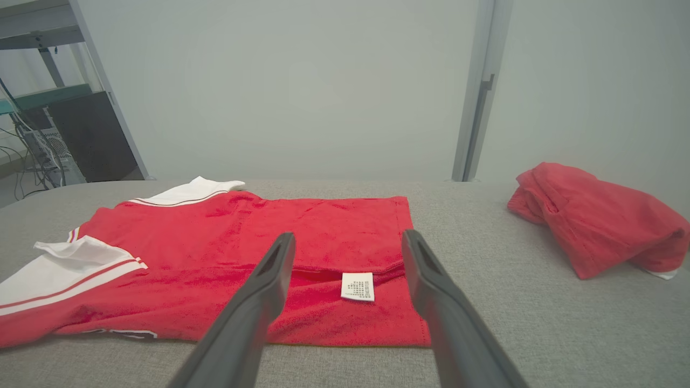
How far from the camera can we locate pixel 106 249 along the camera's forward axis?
0.810 ft

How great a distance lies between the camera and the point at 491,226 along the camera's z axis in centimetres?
31.9

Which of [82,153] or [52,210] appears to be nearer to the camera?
[52,210]

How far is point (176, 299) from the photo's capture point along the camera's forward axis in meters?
0.23

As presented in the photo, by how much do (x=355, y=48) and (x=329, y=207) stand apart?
0.46 metres

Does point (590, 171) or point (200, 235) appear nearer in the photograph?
point (200, 235)

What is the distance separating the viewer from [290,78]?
66.2 centimetres

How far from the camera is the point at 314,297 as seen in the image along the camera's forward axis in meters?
0.22

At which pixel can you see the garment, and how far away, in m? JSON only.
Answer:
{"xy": [242, 253], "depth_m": 0.279}

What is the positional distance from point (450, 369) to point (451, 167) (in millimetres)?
741

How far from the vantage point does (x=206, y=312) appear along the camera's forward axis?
217 millimetres

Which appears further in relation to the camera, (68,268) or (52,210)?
(52,210)

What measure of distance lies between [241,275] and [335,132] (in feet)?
1.82

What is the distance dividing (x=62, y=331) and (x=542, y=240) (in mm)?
458

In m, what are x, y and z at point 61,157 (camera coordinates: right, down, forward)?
(-1.382, -0.291, 1.246)

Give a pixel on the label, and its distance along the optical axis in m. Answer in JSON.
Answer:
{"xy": [357, 286], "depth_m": 0.216}

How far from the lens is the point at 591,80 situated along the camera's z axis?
1.897ft

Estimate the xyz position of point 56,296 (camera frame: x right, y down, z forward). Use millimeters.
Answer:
(-254, 70, 224)

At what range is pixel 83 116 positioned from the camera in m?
1.32
